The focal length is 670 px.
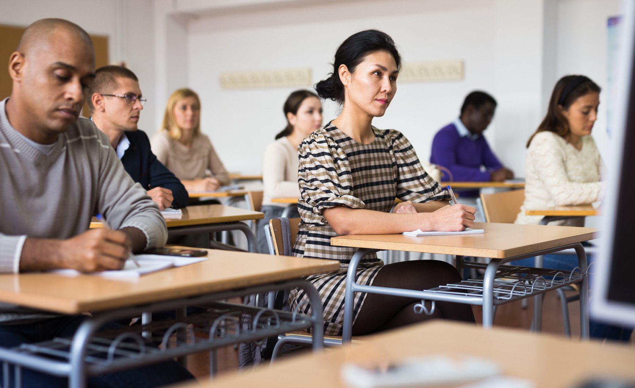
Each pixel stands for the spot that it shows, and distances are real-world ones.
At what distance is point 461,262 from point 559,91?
140 cm

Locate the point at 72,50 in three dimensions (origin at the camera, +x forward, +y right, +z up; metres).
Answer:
(1.44, -0.53, 0.31)

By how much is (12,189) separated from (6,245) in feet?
0.71

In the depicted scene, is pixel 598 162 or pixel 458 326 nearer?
pixel 458 326

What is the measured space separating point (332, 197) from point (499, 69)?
423cm

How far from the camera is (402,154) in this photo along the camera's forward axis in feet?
8.13

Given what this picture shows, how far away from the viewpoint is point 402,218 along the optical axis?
2.07m

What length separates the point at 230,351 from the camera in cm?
328

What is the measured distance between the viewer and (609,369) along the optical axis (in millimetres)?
743

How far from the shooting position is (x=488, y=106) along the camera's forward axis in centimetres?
541

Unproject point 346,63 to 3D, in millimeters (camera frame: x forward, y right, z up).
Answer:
(2367, 102, 458)

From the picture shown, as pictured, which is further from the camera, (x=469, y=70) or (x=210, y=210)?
(x=469, y=70)

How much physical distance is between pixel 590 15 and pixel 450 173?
1.96 m

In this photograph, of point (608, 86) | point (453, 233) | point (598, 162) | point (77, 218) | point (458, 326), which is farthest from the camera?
point (608, 86)

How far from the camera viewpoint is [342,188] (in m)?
2.13

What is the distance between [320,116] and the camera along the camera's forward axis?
459 cm

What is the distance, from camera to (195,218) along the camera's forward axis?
244 cm

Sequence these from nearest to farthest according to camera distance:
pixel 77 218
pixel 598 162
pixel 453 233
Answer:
pixel 77 218, pixel 453 233, pixel 598 162

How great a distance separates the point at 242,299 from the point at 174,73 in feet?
14.3

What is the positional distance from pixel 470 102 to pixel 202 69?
361 cm

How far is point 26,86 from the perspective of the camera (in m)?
1.44

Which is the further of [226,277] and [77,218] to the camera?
[77,218]

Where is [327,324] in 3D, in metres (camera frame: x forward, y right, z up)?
(2.03, 0.03, -0.39)
